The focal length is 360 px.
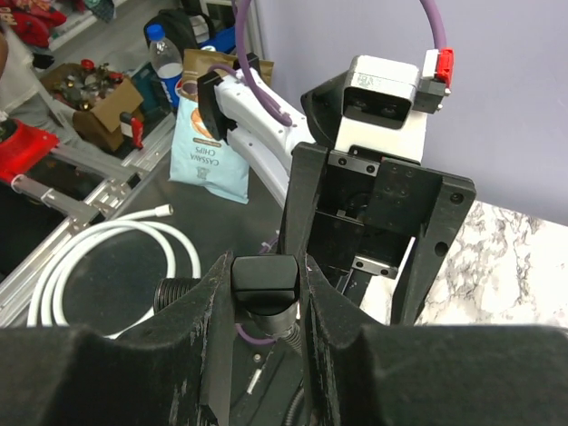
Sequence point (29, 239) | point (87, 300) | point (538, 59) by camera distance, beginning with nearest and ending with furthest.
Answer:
point (538, 59), point (87, 300), point (29, 239)

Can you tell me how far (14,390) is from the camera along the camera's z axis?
3.1cm

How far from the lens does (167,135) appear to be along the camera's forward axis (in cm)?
88.4

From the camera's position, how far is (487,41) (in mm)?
499

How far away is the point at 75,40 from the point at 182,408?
8.113 ft

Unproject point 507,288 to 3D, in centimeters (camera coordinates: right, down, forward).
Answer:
(36.3, 12.2, 57.1)

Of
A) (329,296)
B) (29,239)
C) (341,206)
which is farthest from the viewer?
(29,239)

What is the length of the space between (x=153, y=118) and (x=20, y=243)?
149.8 centimetres

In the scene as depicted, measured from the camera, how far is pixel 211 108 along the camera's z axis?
1.678 ft

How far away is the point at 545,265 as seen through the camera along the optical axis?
58.6cm

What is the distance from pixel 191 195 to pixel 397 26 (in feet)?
1.623

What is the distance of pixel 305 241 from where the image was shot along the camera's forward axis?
234 mm

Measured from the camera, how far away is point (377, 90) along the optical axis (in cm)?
20.5

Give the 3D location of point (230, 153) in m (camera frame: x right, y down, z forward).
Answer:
(-0.105, -0.114, 0.693)

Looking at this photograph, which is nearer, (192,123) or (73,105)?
(192,123)

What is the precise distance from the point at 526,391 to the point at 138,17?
9.163ft

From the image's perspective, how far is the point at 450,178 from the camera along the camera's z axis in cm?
22.3

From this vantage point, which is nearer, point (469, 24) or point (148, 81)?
point (469, 24)

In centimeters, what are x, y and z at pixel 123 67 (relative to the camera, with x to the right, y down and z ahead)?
(-103.9, -94.1, 229.8)

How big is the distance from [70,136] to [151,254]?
1.560 metres

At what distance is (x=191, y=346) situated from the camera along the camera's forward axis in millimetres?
72

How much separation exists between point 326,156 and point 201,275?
0.464 metres

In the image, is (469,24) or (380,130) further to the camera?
(469,24)
